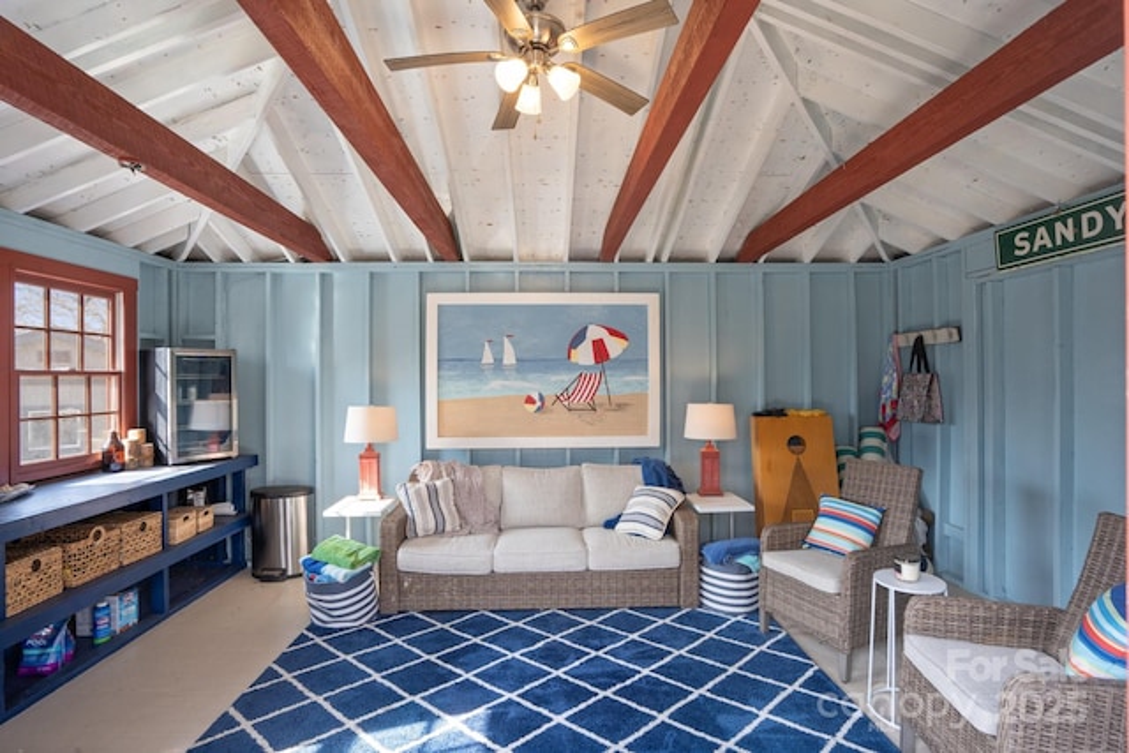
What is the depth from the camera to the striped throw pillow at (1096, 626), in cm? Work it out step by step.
Edges: (1117, 583), (1109, 679)
Physical size across the line of sight ≈ 33.2 cm
Size in the image = √((1117 - 1109)² + (679 - 583)²) = 96 px
Focal length ≈ 590 px
Distance = focal length · physical size / size in the image = 590 · 33.2 / 96 = 204.0 cm
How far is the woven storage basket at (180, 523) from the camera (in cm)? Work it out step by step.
Edges: (178, 506), (178, 544)
Physical size across the line of sight ≈ 26.7 cm
Size in the image = 544 - 506 = 38 px
Distance = focal length · physical size / size in the image = 590 · 26.7 / 38 = 414.6 cm
